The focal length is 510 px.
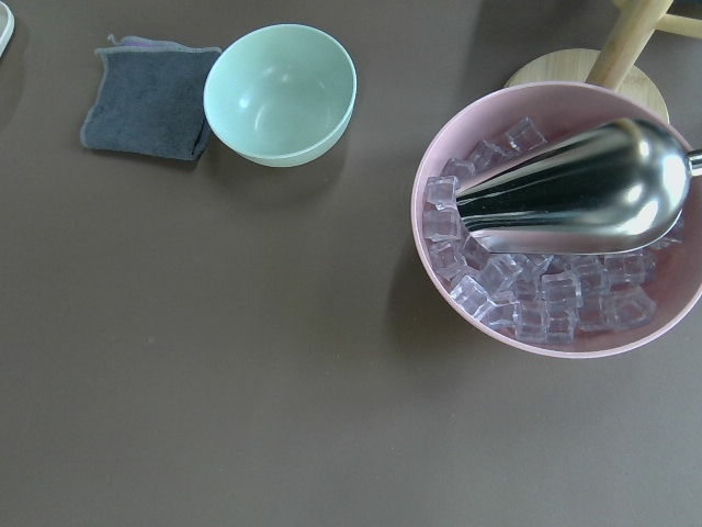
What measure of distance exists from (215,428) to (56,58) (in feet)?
1.41

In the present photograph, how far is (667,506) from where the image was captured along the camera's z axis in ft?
1.21

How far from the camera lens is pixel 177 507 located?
401mm

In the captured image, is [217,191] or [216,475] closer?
[216,475]

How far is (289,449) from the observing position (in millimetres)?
405

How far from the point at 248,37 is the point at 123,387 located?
0.33 m

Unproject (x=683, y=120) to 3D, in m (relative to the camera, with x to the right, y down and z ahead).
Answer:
(0.296, -0.126, 0.451)

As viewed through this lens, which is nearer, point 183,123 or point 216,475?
point 216,475

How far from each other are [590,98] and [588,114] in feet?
0.04

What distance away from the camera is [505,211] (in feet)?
1.15

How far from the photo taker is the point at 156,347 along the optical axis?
0.44 meters

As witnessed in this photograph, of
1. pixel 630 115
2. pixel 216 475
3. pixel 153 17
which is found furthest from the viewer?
pixel 153 17

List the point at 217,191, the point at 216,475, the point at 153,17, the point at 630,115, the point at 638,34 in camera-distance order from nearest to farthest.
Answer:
the point at 638,34, the point at 630,115, the point at 216,475, the point at 217,191, the point at 153,17

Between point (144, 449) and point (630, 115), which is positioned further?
point (144, 449)

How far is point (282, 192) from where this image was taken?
0.47 m

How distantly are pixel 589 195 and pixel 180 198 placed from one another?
0.35 metres

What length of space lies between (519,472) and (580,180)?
0.723 ft

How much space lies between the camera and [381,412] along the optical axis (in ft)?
1.33

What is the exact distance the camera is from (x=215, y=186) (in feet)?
1.57

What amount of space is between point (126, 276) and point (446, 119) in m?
0.33

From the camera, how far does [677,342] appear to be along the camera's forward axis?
39.9cm

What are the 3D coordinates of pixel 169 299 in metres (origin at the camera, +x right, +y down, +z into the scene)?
(-0.163, 0.033, 0.452)

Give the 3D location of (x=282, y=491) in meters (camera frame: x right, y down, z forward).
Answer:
(-0.055, 0.180, 0.397)
